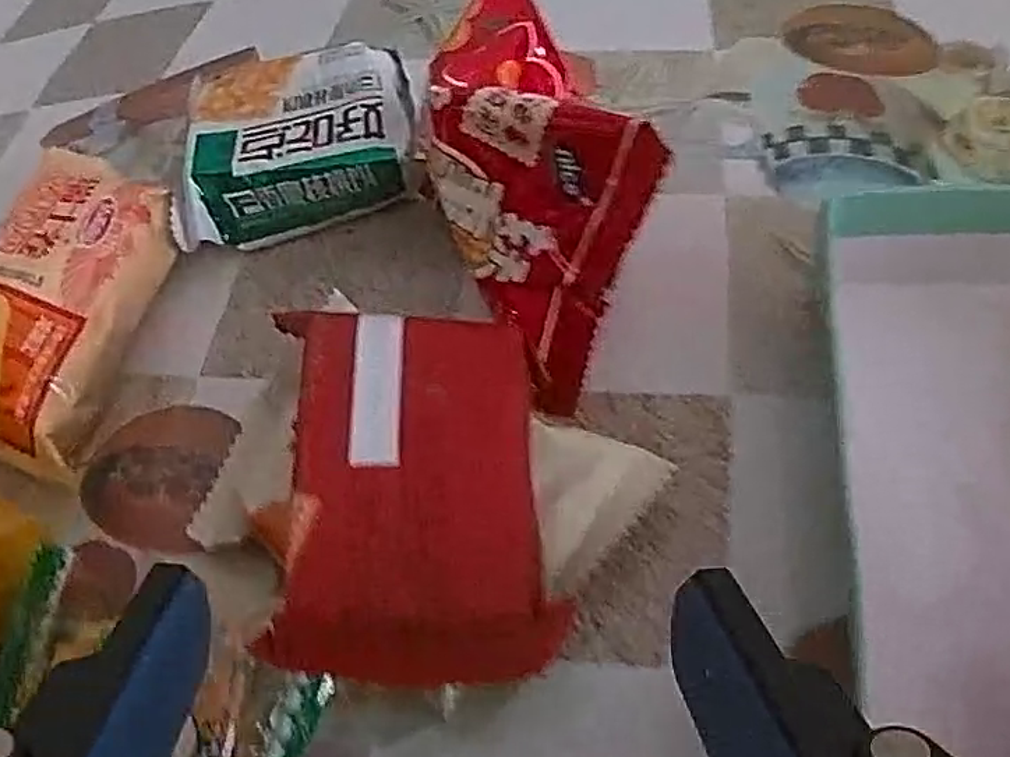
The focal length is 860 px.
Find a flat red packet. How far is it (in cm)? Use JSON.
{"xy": [409, 483], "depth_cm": 14.2}
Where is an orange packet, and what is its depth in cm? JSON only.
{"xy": [62, 275], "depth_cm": 21.3}
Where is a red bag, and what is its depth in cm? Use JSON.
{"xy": [530, 191], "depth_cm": 17.0}
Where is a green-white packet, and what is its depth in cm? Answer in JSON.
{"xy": [300, 162], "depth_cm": 22.1}
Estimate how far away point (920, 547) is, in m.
0.151
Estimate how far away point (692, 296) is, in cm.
20.1
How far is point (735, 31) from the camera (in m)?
0.253
